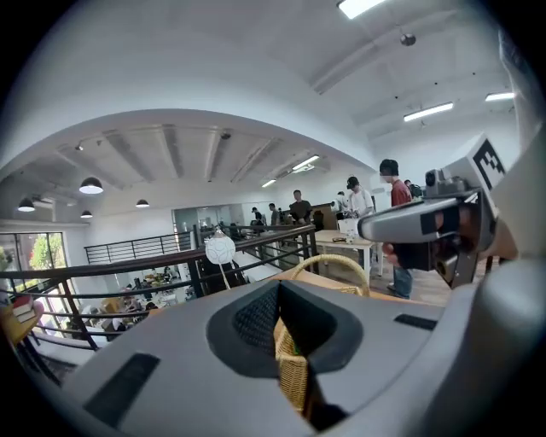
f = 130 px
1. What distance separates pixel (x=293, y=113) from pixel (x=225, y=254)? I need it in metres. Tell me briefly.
Straight line: 1.82 m.
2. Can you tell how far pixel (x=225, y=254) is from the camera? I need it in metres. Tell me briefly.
Close to 0.51 m.
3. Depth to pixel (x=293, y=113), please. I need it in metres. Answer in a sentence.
It's 1.42 m away.
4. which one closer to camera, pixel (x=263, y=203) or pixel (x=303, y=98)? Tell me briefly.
Pixel (x=303, y=98), I think.
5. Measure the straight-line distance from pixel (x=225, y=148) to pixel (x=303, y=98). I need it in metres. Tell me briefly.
Roughly 3.10 m in a straight line.
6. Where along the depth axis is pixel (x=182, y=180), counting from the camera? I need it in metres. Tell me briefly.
Around 5.22 m.
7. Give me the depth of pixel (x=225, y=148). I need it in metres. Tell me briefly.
Somewhere near 3.83 m.
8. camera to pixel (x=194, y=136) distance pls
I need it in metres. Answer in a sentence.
I'd estimate 2.96 m.
